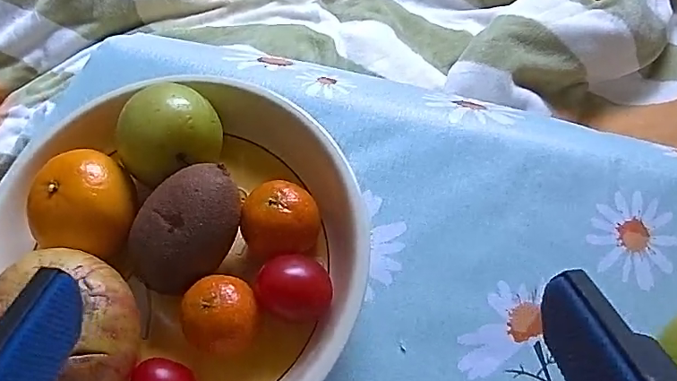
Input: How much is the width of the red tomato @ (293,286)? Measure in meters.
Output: 0.033 m
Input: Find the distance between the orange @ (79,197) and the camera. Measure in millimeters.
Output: 238 mm
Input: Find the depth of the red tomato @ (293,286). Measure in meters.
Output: 0.223 m
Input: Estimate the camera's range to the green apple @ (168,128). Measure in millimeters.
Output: 260 mm
